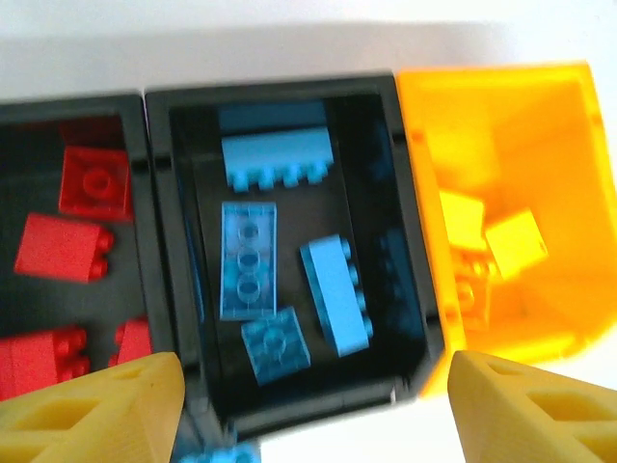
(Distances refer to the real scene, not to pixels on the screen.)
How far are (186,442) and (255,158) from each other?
151 millimetres

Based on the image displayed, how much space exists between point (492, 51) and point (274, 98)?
21.2cm

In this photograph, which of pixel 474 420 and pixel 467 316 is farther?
pixel 467 316

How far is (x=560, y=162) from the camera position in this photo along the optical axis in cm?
23.1

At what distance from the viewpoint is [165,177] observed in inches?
6.45

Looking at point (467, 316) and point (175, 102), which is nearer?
point (175, 102)

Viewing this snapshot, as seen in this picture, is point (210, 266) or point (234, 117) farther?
point (210, 266)

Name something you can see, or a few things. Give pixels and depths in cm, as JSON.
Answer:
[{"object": "red-filled bin", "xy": [67, 104], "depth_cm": 16.1}]

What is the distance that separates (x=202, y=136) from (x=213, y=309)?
0.336 feet

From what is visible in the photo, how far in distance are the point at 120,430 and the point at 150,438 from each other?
13mm

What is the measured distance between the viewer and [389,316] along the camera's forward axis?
0.217 m

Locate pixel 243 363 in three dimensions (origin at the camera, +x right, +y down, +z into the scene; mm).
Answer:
(-40, 81, 233)

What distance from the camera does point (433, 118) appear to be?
9.38 inches

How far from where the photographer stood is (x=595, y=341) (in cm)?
22.8

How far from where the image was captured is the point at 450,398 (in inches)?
3.69

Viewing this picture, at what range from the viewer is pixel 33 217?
0.207 meters

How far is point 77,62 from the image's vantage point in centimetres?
23.7

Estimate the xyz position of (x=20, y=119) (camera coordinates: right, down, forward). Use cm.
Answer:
(-12.1, -4.7, 15.8)
